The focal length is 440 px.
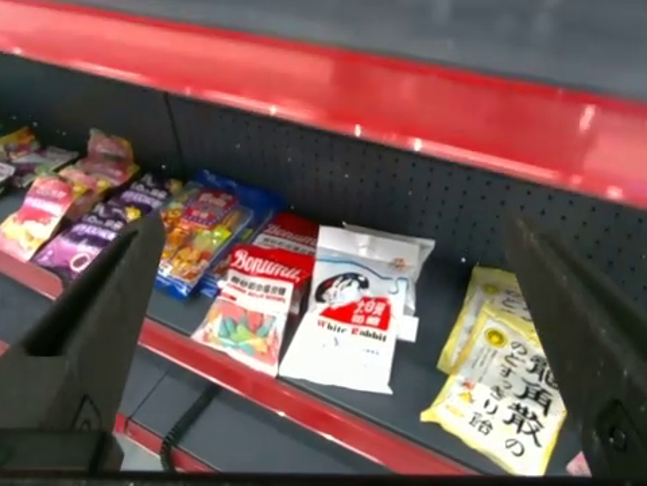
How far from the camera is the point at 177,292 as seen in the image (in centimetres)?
61.9

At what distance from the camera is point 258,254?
0.641m

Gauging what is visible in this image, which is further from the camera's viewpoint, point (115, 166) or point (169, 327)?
point (115, 166)

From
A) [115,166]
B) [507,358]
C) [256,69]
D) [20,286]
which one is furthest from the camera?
[20,286]

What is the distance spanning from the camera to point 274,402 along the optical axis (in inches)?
21.99

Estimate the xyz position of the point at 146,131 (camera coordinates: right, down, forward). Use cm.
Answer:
(-32.5, -20.3, 79.7)

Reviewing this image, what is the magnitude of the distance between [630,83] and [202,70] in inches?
8.55

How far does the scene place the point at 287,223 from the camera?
0.736m

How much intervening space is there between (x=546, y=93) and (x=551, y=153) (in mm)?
26

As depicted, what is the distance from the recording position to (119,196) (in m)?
0.781

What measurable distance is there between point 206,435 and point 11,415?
0.912 meters

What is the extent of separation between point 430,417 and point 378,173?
33.0 cm

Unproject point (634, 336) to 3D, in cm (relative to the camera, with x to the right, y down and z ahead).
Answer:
(5.9, 1.8, 8.8)

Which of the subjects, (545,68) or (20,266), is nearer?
(545,68)

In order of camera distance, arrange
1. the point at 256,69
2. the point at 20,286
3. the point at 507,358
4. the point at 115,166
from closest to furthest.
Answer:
the point at 256,69, the point at 507,358, the point at 115,166, the point at 20,286

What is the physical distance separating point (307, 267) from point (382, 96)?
41.7 centimetres

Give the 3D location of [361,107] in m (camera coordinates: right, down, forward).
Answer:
(0.020, -0.069, 0.229)

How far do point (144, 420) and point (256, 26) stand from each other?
2.889 ft

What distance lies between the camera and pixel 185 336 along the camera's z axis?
59.7 centimetres

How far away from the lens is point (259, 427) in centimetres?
88.7

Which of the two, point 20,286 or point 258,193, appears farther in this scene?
point 20,286

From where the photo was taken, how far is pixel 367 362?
0.548 m

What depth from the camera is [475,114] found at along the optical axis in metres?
0.211
